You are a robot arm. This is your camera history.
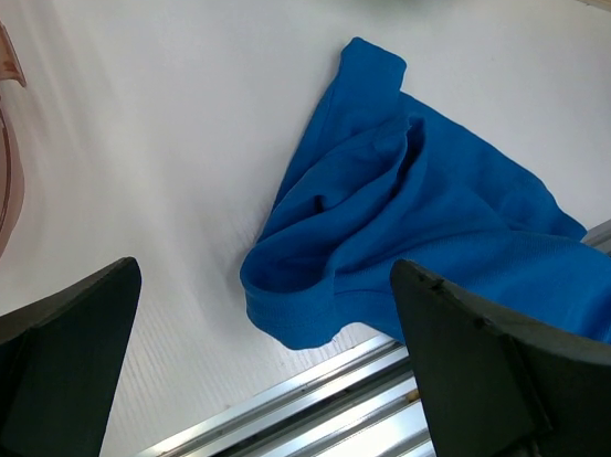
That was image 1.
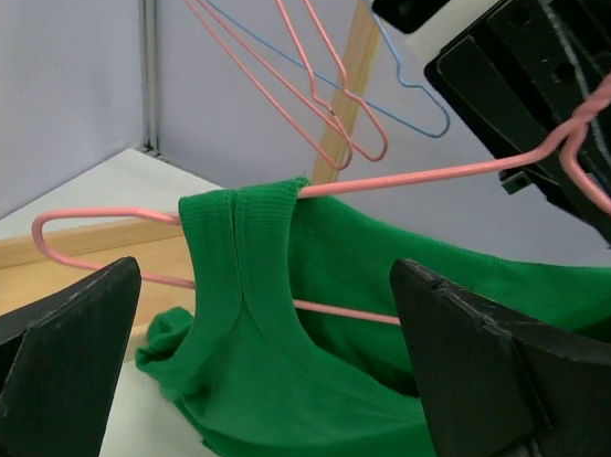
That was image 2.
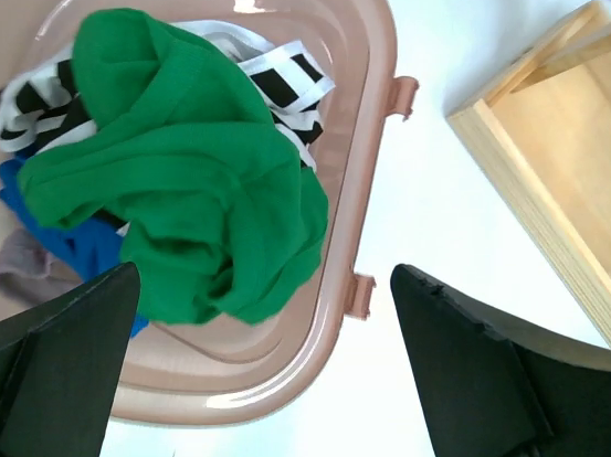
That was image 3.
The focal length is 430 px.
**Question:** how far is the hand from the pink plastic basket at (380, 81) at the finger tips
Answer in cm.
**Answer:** Approximately 29.2 cm.

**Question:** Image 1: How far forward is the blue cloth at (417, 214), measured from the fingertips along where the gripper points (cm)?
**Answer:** The blue cloth at (417, 214): 12.9 cm.

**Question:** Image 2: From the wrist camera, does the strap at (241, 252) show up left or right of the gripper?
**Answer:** My answer: left.

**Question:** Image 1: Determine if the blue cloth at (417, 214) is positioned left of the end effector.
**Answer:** No.

